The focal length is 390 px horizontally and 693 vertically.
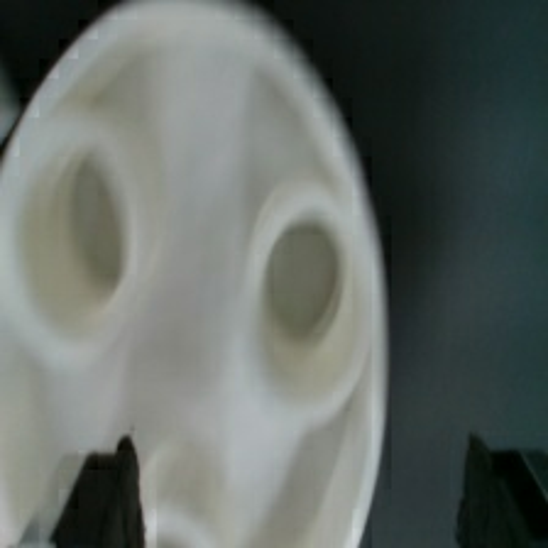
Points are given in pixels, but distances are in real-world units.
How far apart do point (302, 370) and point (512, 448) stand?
0.075 metres

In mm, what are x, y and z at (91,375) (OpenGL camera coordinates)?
(-60, -19, -125)

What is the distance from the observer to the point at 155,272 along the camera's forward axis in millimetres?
122

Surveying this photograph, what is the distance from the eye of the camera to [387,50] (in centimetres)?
11.6

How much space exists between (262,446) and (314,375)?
2.2cm

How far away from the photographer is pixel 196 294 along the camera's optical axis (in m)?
0.123

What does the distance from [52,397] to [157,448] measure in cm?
3.5

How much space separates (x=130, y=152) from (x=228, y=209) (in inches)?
1.20

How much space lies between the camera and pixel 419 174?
0.121 meters

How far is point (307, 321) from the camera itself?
0.412ft

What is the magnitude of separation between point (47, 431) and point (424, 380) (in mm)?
125

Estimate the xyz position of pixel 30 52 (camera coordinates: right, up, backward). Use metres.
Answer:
(-0.072, 0.036, -0.113)

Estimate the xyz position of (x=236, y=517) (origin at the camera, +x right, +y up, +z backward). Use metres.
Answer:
(-0.014, -0.048, -0.133)

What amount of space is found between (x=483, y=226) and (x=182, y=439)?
0.105 meters

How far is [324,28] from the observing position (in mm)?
114

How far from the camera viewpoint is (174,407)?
12.7 centimetres

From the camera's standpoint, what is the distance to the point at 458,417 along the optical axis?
0.131 meters

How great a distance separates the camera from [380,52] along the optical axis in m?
0.116
